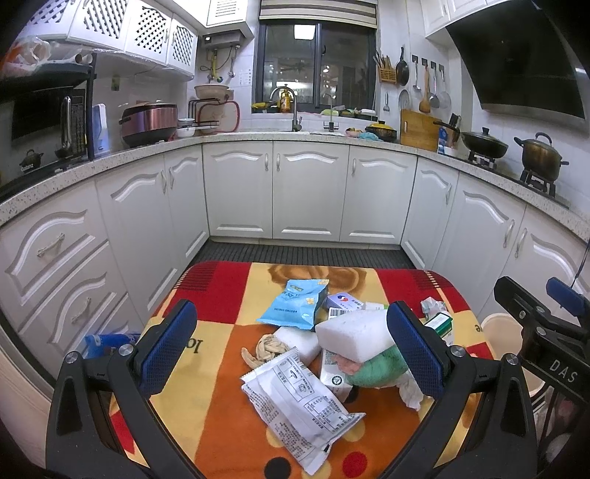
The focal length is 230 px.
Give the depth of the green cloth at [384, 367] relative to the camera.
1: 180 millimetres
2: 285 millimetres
1
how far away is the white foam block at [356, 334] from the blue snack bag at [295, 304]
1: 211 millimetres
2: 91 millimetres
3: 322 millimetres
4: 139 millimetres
4
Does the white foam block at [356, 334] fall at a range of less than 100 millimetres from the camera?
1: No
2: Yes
1
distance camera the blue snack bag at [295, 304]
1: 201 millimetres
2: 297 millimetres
2
